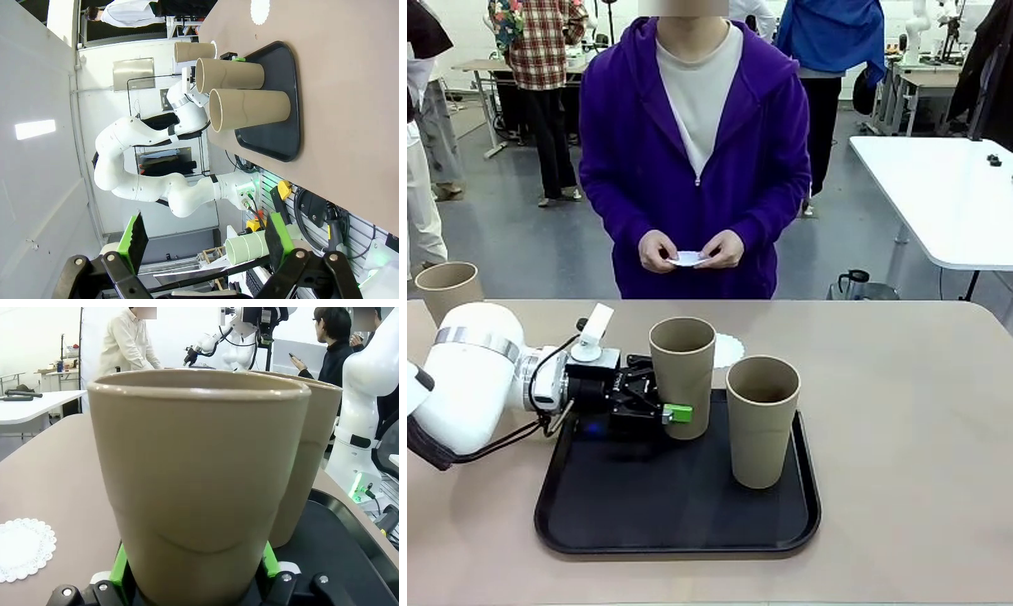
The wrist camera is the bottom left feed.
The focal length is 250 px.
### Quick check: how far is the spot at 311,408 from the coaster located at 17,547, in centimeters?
29.1cm.

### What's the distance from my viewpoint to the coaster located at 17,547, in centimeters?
18.9cm.

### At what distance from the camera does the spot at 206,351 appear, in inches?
75.1in.

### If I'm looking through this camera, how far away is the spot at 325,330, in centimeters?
119.0cm.

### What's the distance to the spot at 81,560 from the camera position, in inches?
7.7in.

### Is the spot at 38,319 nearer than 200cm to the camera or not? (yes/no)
No.

